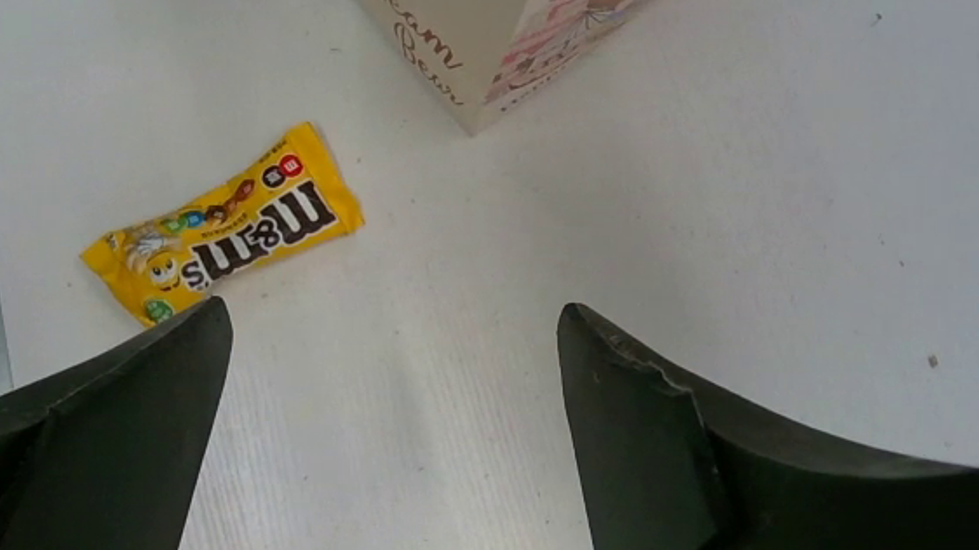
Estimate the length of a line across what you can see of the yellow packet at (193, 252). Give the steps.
True size ≈ 12.6 cm
Endpoints: (116, 297), (337, 171)
Apparent size = sqrt((337 - 116)^2 + (297 - 171)^2) = 254 px
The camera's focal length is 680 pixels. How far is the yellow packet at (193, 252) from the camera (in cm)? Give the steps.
Distance from the camera = focal length * true size / apparent size = 680 * 12.6 / 254 = 33.7 cm
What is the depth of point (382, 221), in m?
0.370
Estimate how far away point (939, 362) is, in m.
0.371
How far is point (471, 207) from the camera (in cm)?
37.4
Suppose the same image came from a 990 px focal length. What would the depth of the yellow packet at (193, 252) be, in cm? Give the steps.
Distance from the camera = focal length * true size / apparent size = 990 * 12.6 / 254 = 49.1 cm
